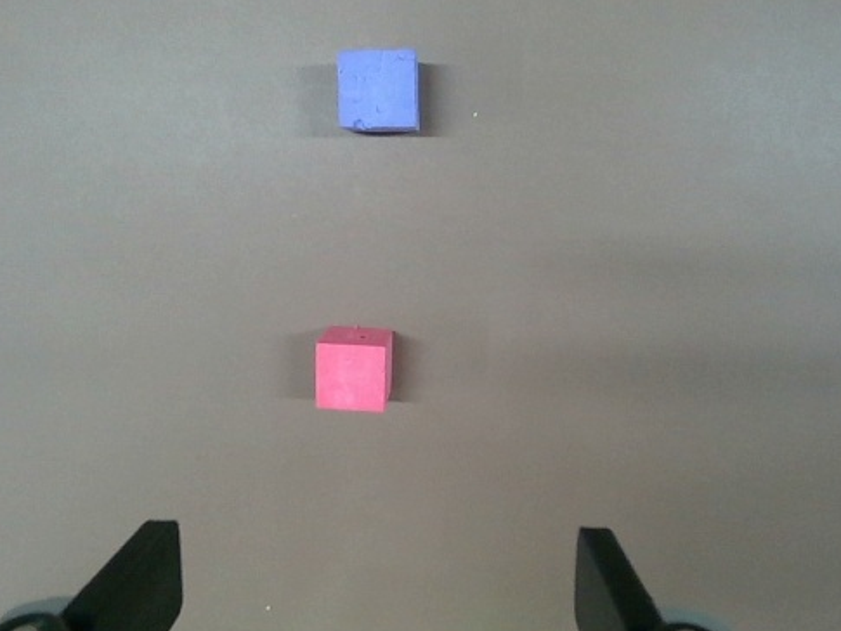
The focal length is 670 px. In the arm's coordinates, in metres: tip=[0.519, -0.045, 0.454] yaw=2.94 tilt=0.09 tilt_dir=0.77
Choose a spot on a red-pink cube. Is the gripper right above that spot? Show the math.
Red-pink cube: at (352, 354)
Spot straight below the gripper: (436, 297)
Offset right in the picture ≈ -0.070 m
Offset up in the picture ≈ -0.041 m
Picture right, in the arm's axes = (cos(yaw), sin(yaw)) = (cos(2.94), sin(2.94)) = (-0.980, 0.200)
Picture up, in the arm's axes = (-sin(yaw), cos(yaw)) = (-0.200, -0.980)
Move = offset right × picture right + offset up × picture up = -0.070 × (-0.980, 0.200) + (-0.041) × (-0.200, -0.980) = (0.077, 0.026) m
Goal = tip + move = (0.519, -0.045) + (0.077, 0.026) = (0.596, -0.019) m
Distance to move = √(0.077² + 0.026²) = 0.081 m
Lined up (within 0.02 m)? 0.081 ≥ 0.02, so no
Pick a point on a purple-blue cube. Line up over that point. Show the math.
Purple-blue cube: at (378, 78)
Spot straight below the gripper: (436, 297)
Offset right in the picture ≈ -0.040 m
Offset up in the picture ≈ 0.183 m
Picture right, in the arm's axes = (cos(yaw), sin(yaw)) = (cos(2.94), sin(2.94)) = (-0.980, 0.200)
Picture up, in the arm's axes = (-sin(yaw), cos(yaw)) = (-0.200, -0.980)
Move = offset right × picture right + offset up × picture up = -0.040 × (-0.980, 0.200) + 0.183 × (-0.200, -0.980) = (0.003, -0.187) m
Goal = tip + move = (0.519, -0.045) + (0.003, -0.187) = (0.522, -0.232) m
Distance to move = √(0.003² + (-0.187)²) = 0.187 m
Lined up before the move (within 0.02 m)? 0.187 ≥ 0.02, so no
